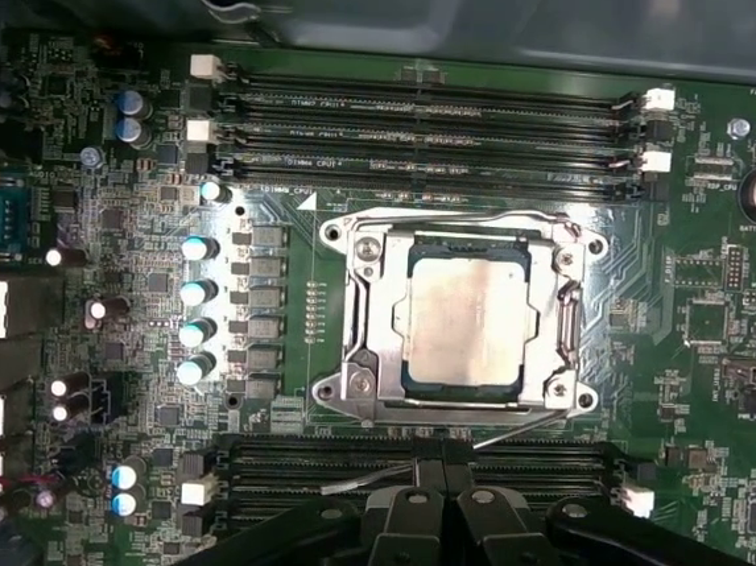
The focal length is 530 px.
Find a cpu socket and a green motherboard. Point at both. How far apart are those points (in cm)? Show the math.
Cpu socket: at (461, 319), depth ≈ 18.1 cm
Green motherboard: at (705, 302), depth ≈ 19.5 cm
Offset in the image plane ≈ 9.4 cm
Depth offset = 19.5 - 18.1 = 1.4 cm
Straight-line distance = √(offset in the image plane² + depth offset²) = √(9.4² + 1.4²) = 9.5 cm
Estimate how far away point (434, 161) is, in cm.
18.4
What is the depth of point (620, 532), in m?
0.10
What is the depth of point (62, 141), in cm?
17.7
